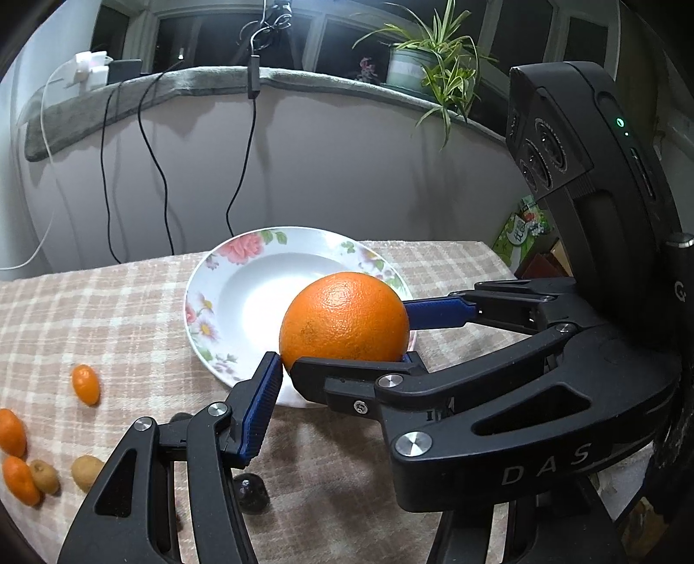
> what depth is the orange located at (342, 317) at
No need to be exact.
0.11 m
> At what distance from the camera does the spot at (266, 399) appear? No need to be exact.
0.09 m
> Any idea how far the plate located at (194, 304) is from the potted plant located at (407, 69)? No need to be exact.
0.53 m
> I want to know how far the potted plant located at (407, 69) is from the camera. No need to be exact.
0.37 m
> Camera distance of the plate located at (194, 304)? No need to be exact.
0.17 m
